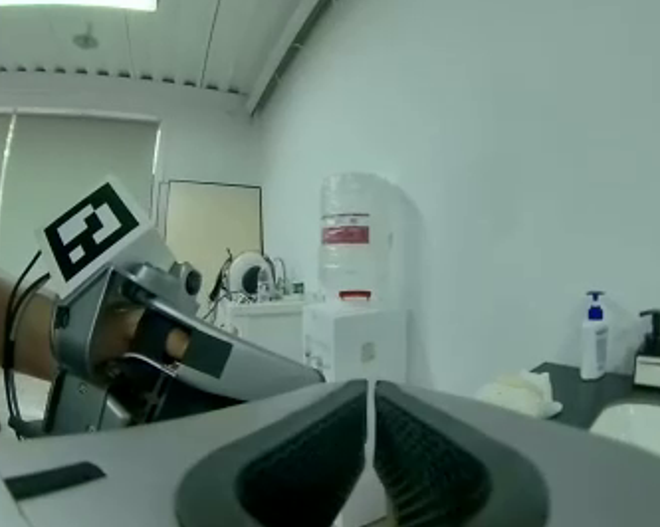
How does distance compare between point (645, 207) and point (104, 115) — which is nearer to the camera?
point (645, 207)

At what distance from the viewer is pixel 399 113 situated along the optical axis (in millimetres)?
1073

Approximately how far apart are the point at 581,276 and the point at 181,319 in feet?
2.30

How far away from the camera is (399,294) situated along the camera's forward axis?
1.06 m

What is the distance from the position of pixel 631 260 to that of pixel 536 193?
26.7cm

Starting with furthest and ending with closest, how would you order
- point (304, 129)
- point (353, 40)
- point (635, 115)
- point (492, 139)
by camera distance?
point (304, 129)
point (353, 40)
point (492, 139)
point (635, 115)

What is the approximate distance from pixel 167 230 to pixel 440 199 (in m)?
2.88

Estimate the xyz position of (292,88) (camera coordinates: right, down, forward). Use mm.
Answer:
(-363, -1537, 2398)

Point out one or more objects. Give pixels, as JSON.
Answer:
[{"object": "dish", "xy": [526, 387]}]

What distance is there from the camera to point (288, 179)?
236.8 centimetres

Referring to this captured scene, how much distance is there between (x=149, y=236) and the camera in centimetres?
17.6

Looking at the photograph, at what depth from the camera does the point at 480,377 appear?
0.75 meters

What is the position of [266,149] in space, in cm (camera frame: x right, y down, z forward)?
(-71.8, -124.5, 315.9)

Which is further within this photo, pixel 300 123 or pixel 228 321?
pixel 300 123

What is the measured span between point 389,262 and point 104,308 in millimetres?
952

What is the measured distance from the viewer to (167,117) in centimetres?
317.7

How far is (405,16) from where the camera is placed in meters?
1.01

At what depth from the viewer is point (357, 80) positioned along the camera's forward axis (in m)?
1.37
